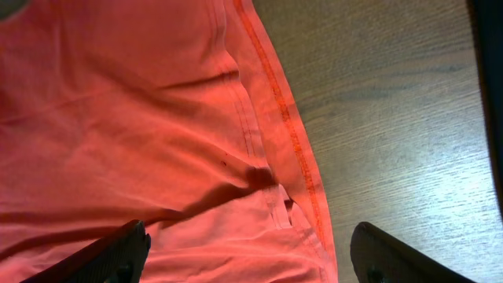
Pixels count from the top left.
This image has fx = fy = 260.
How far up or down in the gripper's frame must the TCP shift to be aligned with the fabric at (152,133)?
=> 2.8cm down
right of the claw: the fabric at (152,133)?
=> no
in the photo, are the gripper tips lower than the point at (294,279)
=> no
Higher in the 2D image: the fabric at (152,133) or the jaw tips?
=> the fabric at (152,133)
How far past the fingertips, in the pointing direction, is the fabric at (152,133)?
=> about 16.2cm
